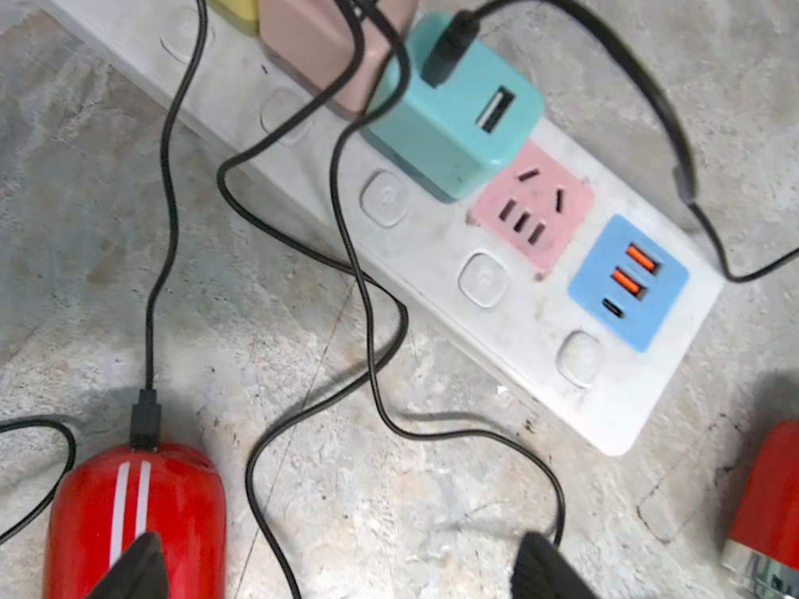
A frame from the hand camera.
If the robot visits the corded red shaver @ (x=188, y=523) first and then the white power strip @ (x=616, y=399), which way does it travel between them, right or left? right
Suppose the white power strip @ (x=616, y=399) were carried across to the other side of the gripper. Would the gripper then be to the right of it, as the camera sees it? yes
Would cropping away the right half of the photo leave the corded red shaver @ (x=188, y=523) in it? yes
A horizontal line sweeps up the photo from the bottom edge. Which of the white power strip @ (x=616, y=399) or the corded red shaver @ (x=188, y=523) does it touch first? the corded red shaver
